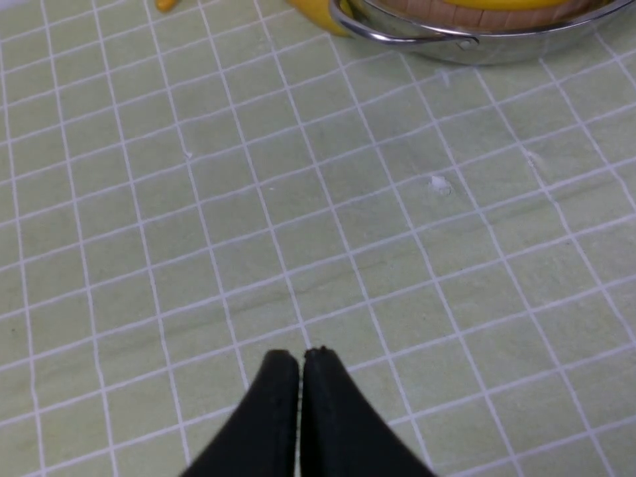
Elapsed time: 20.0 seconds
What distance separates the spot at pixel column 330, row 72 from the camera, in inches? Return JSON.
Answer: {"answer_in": 19.3}
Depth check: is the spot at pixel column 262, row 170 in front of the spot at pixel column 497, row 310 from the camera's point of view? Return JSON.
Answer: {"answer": false}
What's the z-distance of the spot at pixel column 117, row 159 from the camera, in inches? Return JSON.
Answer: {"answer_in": 18.6}
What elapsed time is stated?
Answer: The stated elapsed time is 20.0 seconds.
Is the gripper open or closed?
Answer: The gripper appears to be closed, or very nearly so.
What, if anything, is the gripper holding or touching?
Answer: Nothing
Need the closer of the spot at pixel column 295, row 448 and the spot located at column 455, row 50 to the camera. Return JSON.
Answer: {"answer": "spot at pixel column 295, row 448"}
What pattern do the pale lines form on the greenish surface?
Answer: A grid of squares
